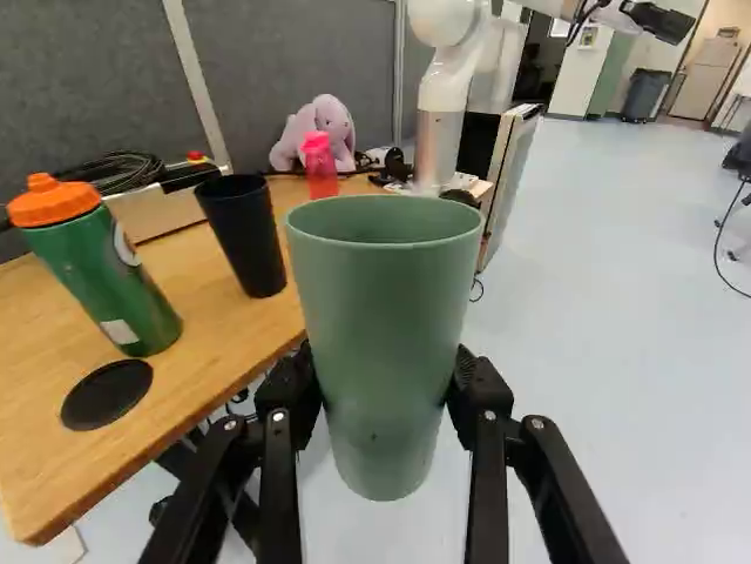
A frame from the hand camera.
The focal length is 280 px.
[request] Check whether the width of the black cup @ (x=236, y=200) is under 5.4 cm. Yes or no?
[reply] no
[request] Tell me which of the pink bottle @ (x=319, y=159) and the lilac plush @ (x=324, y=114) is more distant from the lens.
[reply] the lilac plush
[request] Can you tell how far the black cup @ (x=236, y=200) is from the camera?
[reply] 33.0 cm
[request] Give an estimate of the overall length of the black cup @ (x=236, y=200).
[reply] 17.5 cm
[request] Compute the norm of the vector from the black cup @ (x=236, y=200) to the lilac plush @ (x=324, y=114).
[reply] 54.2 cm
